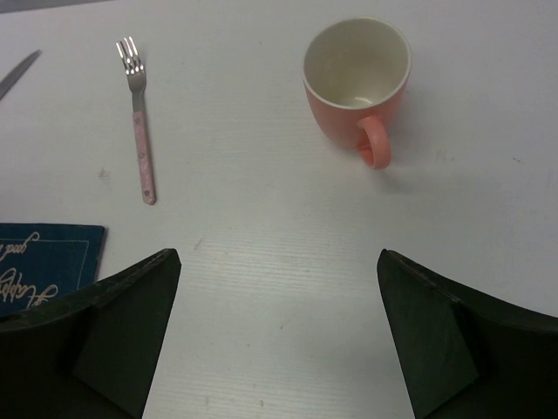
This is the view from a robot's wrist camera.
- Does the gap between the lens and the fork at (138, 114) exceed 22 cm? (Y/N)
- Y.
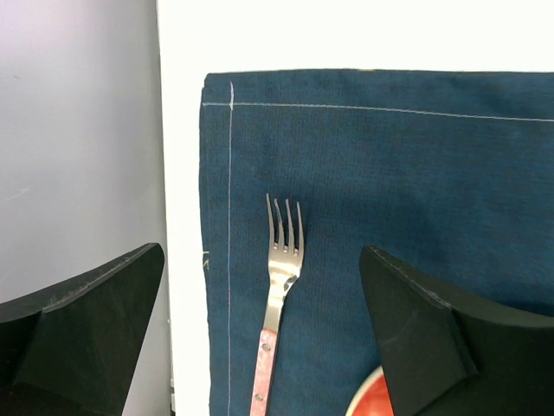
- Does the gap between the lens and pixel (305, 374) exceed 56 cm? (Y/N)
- N.
